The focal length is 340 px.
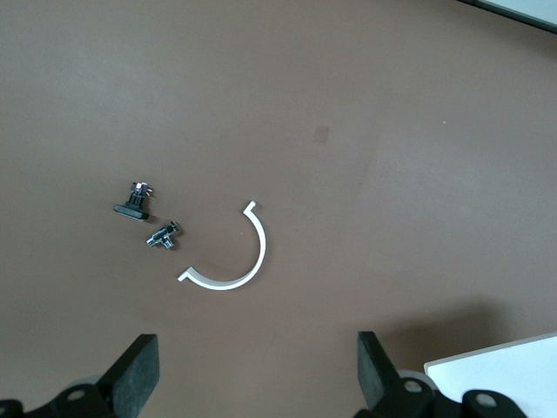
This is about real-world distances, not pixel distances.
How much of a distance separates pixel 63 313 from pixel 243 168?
0.437m

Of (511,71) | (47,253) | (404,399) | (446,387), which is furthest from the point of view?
(47,253)

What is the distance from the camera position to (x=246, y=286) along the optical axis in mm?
621

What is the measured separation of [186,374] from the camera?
0.642 m

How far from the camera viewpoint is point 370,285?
617 mm

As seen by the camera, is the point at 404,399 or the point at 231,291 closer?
the point at 404,399

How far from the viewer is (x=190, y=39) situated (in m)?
0.574

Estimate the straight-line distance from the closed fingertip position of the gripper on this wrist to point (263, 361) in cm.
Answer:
52.2

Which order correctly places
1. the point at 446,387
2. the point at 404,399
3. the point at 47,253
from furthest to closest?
the point at 47,253 > the point at 446,387 > the point at 404,399

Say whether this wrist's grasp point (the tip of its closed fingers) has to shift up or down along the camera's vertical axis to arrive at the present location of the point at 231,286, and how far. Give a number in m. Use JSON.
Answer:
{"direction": "down", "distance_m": 0.070}

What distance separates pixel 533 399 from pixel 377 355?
526 millimetres

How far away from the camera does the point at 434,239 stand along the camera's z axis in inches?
23.85

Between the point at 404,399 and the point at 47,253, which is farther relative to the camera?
the point at 47,253

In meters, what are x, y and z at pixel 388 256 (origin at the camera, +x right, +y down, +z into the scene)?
(0.195, 0.079, 0.611)

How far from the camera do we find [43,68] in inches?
22.96

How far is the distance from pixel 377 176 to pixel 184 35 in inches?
16.26

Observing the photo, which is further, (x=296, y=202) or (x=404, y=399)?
(x=296, y=202)

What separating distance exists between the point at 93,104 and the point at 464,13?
654mm

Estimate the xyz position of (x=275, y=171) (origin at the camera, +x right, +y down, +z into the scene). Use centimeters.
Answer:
(-1.0, -7.3, 59.7)

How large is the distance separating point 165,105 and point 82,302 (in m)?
0.398

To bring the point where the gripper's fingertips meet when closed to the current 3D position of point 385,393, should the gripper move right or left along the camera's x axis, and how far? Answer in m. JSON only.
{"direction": "right", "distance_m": 0.044}

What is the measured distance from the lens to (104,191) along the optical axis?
0.606 m

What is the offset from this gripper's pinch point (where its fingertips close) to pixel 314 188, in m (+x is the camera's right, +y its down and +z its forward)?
(0.069, -0.105, 0.435)

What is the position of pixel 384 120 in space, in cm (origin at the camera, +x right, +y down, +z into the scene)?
(17.9, -16.0, 58.4)

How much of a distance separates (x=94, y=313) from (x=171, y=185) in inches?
11.24

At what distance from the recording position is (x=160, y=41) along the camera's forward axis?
1.887ft

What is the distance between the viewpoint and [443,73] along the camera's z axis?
57.3 cm
